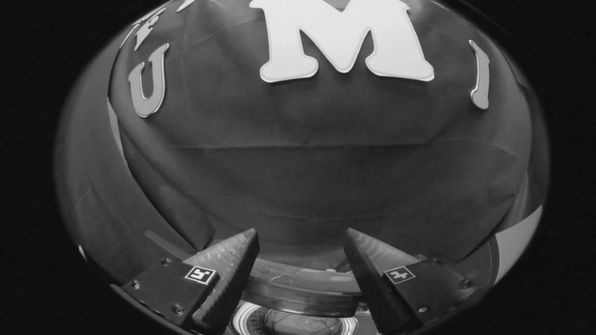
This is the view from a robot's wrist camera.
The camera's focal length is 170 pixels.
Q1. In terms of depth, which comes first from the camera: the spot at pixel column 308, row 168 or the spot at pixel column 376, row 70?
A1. The spot at pixel column 376, row 70 is closer to the camera.

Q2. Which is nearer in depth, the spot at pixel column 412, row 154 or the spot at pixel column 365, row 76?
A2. Closer: the spot at pixel column 365, row 76

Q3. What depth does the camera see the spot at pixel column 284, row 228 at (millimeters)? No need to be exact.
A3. Around 566 mm.

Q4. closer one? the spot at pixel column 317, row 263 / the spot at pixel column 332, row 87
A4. The spot at pixel column 332, row 87 is closer to the camera.

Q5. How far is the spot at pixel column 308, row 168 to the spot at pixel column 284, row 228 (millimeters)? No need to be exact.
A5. Around 308 mm, point to point.

